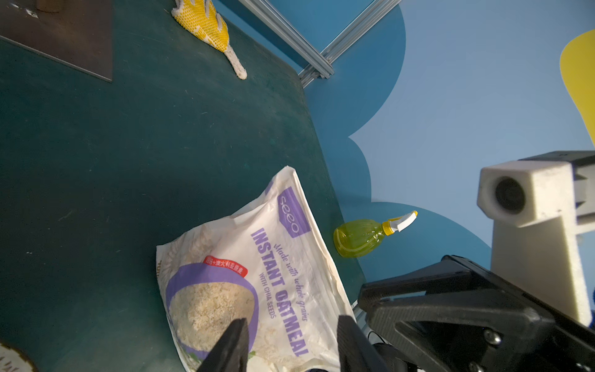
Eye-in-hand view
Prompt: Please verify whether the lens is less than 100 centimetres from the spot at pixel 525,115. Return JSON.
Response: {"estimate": true}

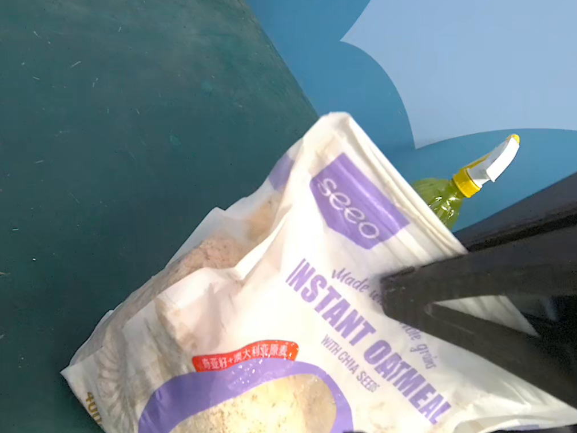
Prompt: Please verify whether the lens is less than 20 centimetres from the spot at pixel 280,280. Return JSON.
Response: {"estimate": true}

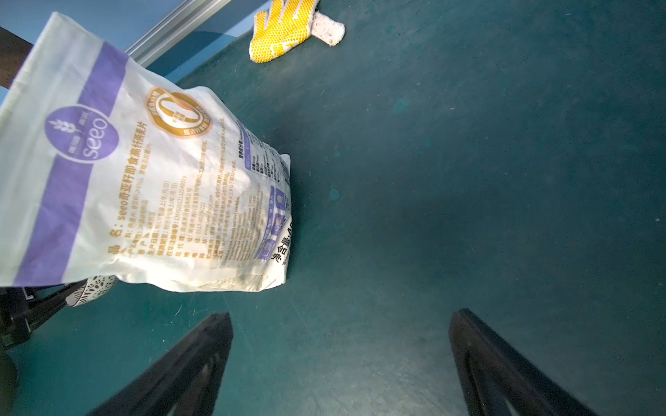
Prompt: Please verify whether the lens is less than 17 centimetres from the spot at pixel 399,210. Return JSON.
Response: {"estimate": false}

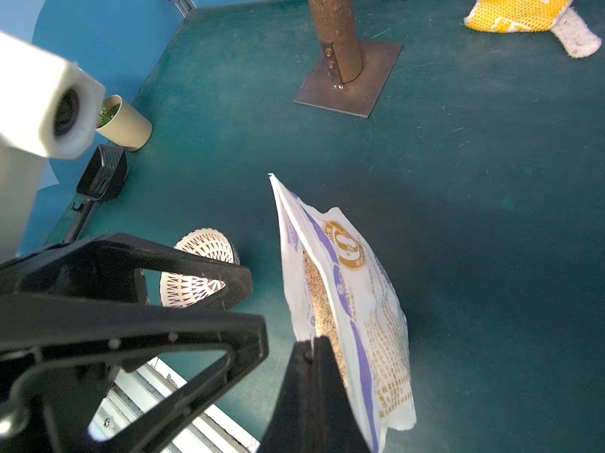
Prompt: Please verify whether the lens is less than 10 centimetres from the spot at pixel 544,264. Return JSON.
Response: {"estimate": false}

